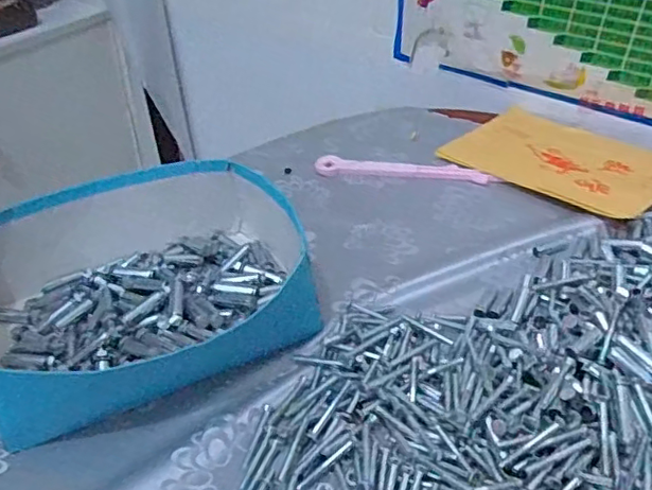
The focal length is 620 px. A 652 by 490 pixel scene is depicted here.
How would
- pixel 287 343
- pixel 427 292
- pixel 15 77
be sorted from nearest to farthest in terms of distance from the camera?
pixel 287 343
pixel 427 292
pixel 15 77

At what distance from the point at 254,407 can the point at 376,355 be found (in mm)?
113

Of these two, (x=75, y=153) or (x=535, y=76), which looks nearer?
(x=535, y=76)

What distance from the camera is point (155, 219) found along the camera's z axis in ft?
2.253

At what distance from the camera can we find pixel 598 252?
0.658 metres

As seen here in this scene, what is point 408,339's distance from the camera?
0.552 metres

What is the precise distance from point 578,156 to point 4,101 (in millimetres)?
975

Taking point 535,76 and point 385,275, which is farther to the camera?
point 535,76

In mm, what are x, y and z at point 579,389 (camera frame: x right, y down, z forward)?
(191, 110, 477)

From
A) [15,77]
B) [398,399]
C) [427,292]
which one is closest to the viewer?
[398,399]

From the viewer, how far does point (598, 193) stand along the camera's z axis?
0.741 m

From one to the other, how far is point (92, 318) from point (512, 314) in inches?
15.28

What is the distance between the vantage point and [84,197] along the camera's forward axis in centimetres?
63.1

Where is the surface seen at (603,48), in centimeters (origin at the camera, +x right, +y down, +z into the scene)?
(35.3, -25.0, 82.2)

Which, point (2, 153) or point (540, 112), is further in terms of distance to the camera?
point (2, 153)

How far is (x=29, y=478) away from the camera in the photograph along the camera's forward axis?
0.456 meters

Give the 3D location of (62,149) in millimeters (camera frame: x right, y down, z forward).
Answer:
(-556, -201, 1299)

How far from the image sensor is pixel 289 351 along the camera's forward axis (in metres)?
0.565

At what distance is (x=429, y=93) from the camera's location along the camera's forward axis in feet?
3.326

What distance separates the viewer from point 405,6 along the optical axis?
941mm

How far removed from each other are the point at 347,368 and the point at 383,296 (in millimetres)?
111

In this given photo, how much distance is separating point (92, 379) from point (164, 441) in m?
0.081

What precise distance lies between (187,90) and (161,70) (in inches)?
2.61
